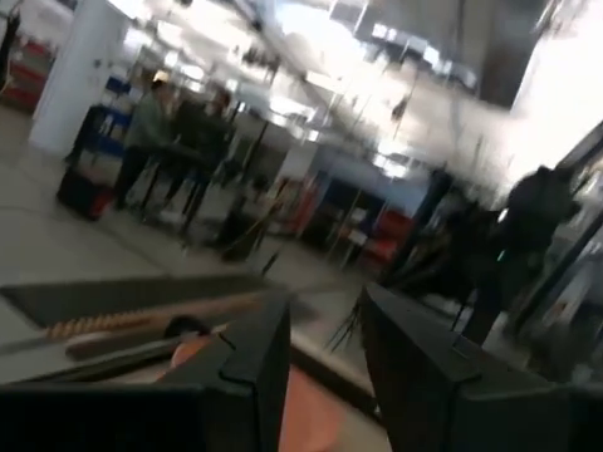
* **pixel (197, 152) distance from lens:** 4.17 m
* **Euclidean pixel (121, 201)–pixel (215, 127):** 1.23 m
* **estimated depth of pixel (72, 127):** 4.21 m
